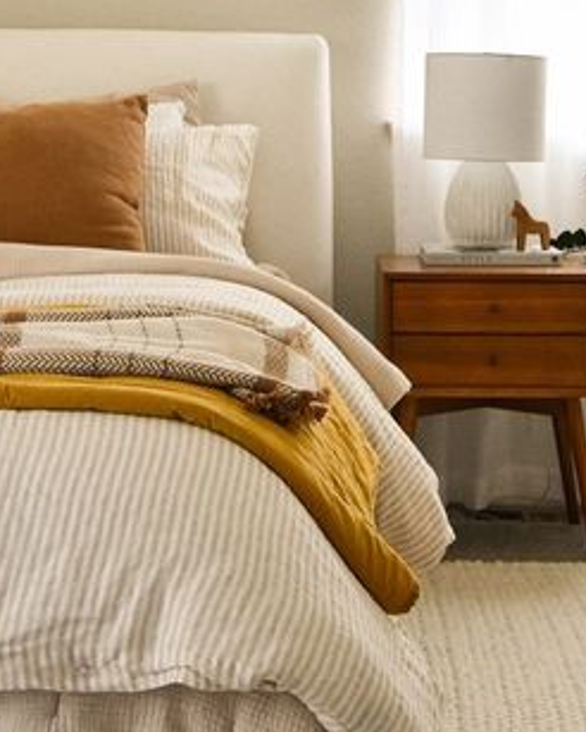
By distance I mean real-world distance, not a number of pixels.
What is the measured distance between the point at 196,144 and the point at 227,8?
540mm

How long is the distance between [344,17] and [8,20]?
2.58ft

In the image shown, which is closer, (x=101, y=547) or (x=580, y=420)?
(x=101, y=547)

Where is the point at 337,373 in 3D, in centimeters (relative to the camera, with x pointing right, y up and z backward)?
(7, -1, -264)

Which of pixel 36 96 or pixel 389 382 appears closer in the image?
pixel 389 382

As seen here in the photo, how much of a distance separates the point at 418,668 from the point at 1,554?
55 cm

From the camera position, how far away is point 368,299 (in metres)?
4.09

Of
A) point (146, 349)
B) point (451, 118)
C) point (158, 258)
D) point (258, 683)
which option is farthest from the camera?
point (451, 118)

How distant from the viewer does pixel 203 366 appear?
2.01m

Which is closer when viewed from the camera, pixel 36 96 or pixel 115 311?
pixel 115 311

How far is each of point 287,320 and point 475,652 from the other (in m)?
0.72

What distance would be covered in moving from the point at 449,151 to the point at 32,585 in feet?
6.82

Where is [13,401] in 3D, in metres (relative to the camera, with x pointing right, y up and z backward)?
(-0.31, -0.04, -1.89)

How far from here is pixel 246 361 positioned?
7.07 ft

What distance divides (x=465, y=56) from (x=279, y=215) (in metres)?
0.57

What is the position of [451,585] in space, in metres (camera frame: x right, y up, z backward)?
(0.31, -0.43, -3.45)

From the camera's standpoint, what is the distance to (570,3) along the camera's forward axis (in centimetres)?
390

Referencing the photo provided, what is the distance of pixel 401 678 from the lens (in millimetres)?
1862

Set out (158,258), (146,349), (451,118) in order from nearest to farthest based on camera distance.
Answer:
(146,349), (158,258), (451,118)

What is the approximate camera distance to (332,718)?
174 cm

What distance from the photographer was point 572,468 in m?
3.99

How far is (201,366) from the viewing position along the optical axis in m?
2.01

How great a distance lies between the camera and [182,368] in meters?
2.01
